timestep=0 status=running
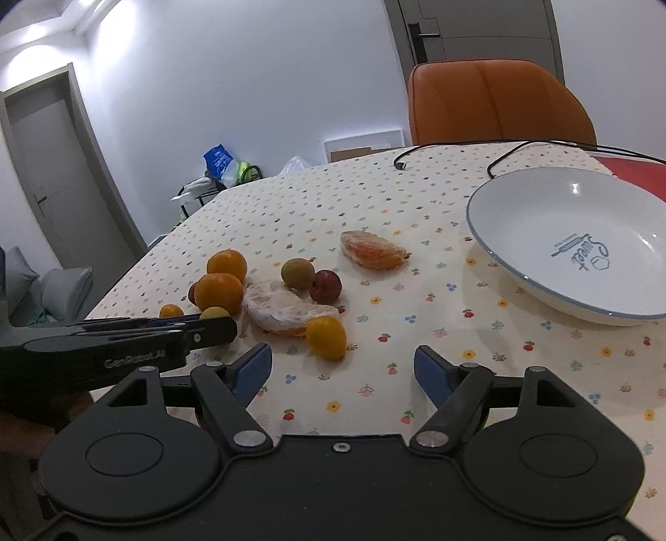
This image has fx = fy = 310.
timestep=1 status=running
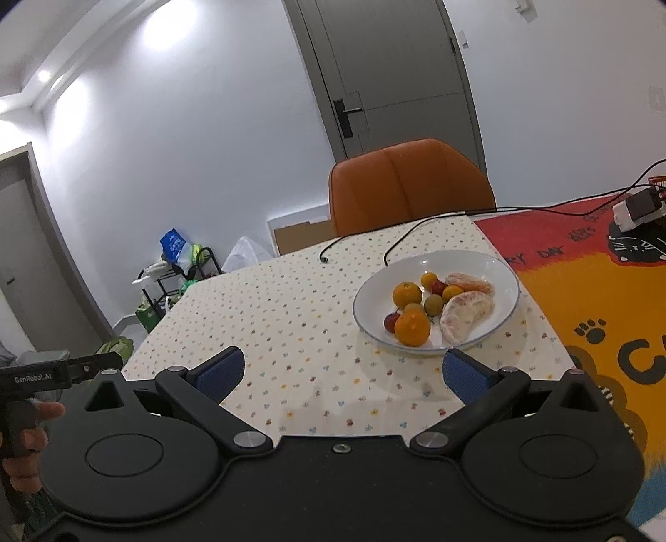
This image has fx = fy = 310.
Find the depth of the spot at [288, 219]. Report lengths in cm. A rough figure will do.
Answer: roughly 183 centimetres
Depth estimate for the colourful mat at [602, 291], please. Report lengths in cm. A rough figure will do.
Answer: roughly 30 centimetres
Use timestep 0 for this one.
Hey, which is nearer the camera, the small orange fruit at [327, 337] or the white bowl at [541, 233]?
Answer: the small orange fruit
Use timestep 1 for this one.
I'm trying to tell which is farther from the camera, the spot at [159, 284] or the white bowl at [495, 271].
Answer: the spot at [159, 284]
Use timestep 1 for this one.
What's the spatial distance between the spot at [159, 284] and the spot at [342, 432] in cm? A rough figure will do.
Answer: roughly 229 centimetres
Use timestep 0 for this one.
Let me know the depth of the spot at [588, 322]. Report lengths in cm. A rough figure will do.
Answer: roughly 14 centimetres
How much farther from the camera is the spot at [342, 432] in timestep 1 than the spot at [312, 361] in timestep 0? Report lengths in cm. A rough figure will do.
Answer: 8 centimetres
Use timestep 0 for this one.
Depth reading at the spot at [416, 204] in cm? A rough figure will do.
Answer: roughly 31 centimetres
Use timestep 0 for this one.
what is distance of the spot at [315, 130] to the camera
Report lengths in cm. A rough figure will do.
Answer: roughly 161 centimetres
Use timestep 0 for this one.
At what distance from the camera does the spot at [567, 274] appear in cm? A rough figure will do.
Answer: roughly 17 centimetres
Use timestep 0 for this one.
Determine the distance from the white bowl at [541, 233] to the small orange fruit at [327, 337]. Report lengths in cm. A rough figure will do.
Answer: roughly 19 centimetres
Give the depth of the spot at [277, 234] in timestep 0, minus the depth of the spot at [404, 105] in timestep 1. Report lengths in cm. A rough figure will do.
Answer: -116 centimetres
